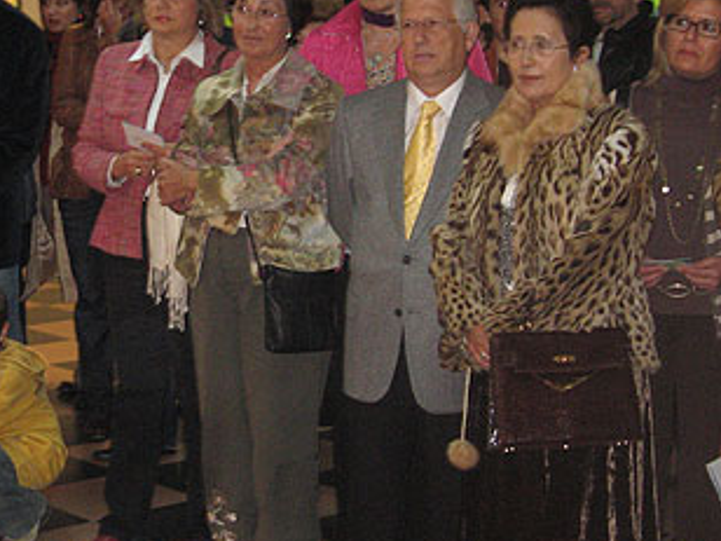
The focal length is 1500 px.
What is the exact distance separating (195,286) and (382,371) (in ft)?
2.25

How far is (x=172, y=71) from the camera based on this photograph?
14.1 feet

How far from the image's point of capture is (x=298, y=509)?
4060 mm

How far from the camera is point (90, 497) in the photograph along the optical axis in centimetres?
511

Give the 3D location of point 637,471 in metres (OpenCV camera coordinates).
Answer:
(0.58, 0.42, 3.27)

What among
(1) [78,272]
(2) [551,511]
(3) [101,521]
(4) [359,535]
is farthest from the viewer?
(1) [78,272]

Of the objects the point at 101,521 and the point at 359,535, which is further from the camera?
the point at 101,521

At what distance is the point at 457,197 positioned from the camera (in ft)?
11.0

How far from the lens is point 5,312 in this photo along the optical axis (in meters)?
4.67

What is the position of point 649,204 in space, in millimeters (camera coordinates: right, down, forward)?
(603, -139, 3204)

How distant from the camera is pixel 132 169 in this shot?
163 inches

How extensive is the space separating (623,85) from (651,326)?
2.00m

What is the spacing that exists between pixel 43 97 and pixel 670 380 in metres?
2.15

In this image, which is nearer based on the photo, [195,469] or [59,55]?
[195,469]

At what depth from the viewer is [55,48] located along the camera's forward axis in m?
6.42

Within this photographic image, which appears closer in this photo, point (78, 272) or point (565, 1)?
point (565, 1)

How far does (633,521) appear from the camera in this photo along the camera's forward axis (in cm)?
327

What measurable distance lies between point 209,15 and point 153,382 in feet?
3.56

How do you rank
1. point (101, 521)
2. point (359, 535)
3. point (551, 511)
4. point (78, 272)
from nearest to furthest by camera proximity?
point (551, 511) < point (359, 535) < point (101, 521) < point (78, 272)

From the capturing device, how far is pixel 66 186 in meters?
5.55

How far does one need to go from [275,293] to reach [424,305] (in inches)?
18.3

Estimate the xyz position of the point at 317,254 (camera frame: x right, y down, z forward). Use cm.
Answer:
(-11, -4, 384)

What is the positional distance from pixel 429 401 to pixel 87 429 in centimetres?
261
